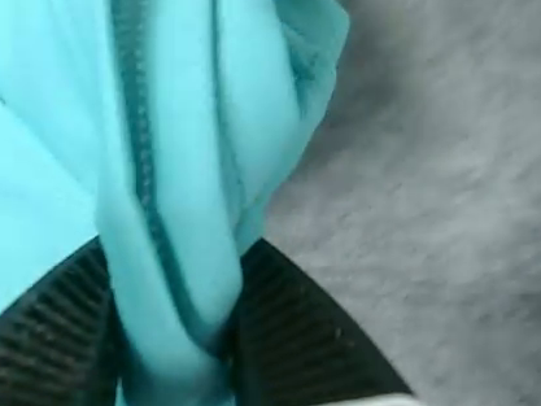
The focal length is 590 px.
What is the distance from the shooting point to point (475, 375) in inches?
8.52

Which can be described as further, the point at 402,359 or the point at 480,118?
the point at 402,359

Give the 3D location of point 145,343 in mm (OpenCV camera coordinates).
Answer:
(-23, 26, 109)

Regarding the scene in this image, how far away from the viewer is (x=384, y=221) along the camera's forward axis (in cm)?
19.6

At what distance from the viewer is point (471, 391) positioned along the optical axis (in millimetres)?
219

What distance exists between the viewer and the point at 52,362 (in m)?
0.089

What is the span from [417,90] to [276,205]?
0.185 ft

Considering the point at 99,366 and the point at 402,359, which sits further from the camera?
the point at 402,359

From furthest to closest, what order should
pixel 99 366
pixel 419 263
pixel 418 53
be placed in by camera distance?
pixel 419 263 → pixel 418 53 → pixel 99 366

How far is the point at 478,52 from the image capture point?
176 millimetres

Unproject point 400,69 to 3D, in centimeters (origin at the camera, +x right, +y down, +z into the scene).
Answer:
(3.8, -4.0, 17.8)

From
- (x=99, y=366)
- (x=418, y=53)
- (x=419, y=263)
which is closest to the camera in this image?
(x=99, y=366)

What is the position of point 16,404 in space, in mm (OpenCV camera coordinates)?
(-35, 28, 81)

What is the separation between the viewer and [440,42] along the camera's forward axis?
175mm

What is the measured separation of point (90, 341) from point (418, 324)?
0.461 ft

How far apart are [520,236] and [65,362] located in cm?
15.4

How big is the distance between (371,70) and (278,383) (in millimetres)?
114

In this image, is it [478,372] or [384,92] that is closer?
[384,92]

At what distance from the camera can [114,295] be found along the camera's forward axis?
0.108 metres

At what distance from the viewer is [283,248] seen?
20.0 cm

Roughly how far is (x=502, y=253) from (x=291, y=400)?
0.133 metres

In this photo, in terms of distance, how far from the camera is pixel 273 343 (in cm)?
9.8
